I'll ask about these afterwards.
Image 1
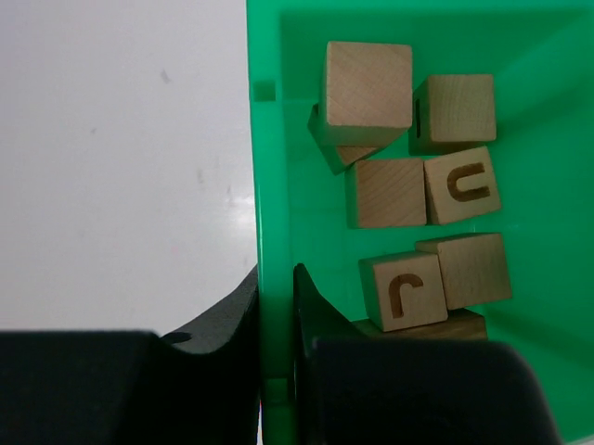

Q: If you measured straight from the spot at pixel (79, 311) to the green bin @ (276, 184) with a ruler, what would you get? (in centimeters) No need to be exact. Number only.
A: 30
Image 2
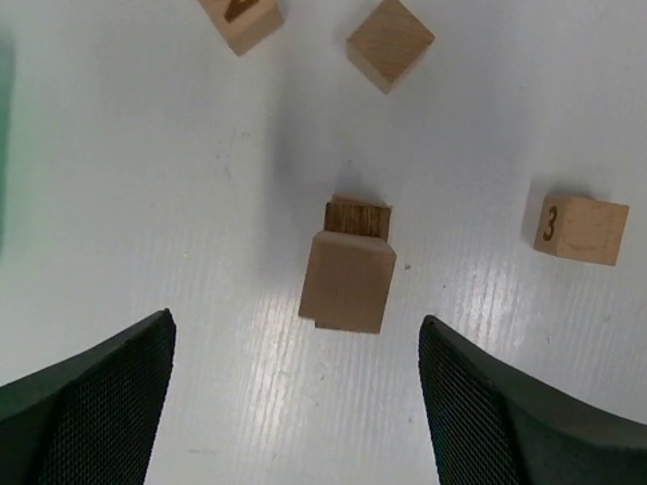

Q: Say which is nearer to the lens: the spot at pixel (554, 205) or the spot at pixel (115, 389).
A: spot at pixel (115, 389)
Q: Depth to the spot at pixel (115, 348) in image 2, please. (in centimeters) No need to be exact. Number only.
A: 11
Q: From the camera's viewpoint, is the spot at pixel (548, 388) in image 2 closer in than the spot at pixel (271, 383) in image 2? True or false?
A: True
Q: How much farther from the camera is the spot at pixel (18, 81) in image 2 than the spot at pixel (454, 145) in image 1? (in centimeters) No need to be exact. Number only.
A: 10
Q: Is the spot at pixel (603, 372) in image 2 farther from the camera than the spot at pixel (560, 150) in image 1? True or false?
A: True
